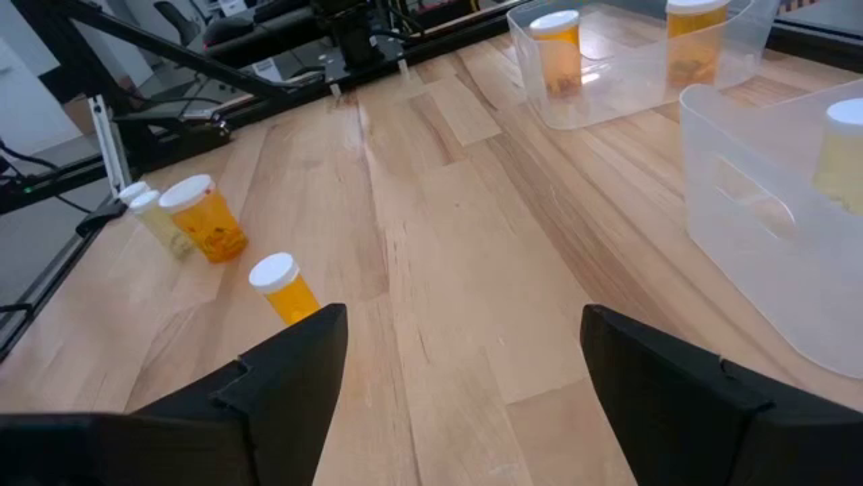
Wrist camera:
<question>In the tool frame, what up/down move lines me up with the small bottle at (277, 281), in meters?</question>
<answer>0.046 meters down.</answer>
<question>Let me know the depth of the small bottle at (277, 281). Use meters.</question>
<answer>0.236 meters.</answer>
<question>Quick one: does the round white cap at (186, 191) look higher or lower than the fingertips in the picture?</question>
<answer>Higher.</answer>
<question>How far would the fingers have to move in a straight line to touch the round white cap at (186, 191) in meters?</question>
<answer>0.325 meters.</answer>
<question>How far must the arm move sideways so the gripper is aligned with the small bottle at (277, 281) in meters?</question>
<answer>0.093 meters to the left.</answer>
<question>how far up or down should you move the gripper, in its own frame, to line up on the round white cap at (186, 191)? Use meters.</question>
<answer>0.027 meters down.</answer>
